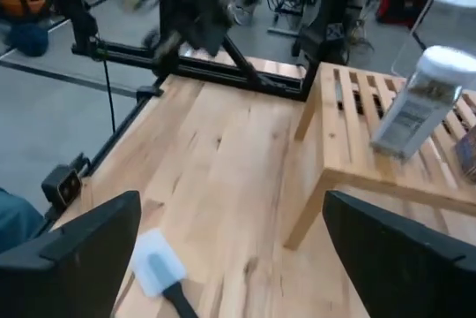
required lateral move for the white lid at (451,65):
Right.
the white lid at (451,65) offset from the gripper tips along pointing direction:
15.7 centimeters.
